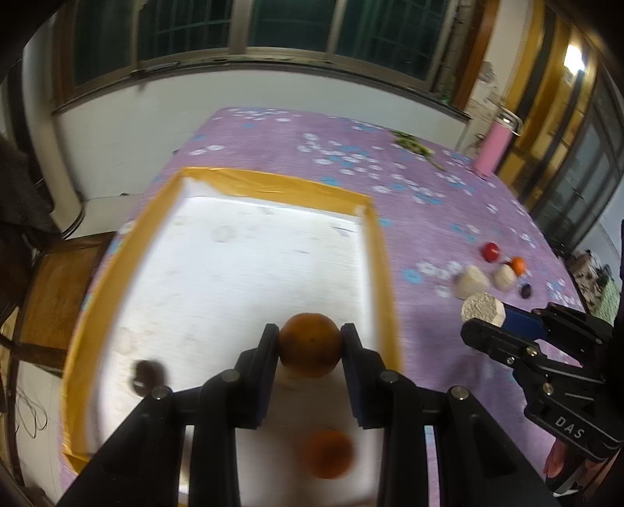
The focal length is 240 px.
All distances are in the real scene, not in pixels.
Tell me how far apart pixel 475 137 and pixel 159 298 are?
177.4 centimetres

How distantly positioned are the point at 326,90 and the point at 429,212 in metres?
1.04

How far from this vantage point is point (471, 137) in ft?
3.67

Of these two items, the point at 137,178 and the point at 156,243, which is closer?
the point at 156,243

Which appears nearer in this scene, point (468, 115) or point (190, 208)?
point (190, 208)

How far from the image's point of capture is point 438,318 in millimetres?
224

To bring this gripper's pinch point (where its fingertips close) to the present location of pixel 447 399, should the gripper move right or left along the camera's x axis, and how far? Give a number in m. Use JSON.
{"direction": "right", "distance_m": 0.049}

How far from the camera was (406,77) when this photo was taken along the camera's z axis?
0.96 meters

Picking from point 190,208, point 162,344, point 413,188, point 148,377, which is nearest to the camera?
point 148,377

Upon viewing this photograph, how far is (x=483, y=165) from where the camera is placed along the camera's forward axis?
0.52 metres

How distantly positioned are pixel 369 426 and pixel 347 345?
4.2cm

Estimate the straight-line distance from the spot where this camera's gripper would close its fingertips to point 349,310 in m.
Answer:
0.09

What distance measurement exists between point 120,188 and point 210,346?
5.879 feet

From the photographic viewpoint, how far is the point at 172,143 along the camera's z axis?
1.10 m

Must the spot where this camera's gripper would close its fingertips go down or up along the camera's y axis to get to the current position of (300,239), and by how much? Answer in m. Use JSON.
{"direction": "up", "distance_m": 0.065}

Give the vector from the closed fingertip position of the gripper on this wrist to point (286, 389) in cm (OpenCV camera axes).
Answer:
(-1.6, 5.4, 3.0)

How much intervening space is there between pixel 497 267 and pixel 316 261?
0.30 meters

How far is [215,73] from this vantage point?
832 mm

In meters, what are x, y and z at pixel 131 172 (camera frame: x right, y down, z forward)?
(-1.177, -0.640, 1.181)

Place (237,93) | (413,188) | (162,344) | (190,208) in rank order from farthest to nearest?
(237,93), (413,188), (190,208), (162,344)

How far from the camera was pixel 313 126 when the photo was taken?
0.47 metres

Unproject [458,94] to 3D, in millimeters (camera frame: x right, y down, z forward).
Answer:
(870, -1004, 905)

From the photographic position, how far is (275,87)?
0.95 meters

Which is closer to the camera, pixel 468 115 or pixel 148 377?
pixel 148 377

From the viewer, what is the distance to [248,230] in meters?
0.25

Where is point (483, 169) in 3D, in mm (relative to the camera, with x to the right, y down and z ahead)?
(516, -289, 520)

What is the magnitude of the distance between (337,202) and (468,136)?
1520mm
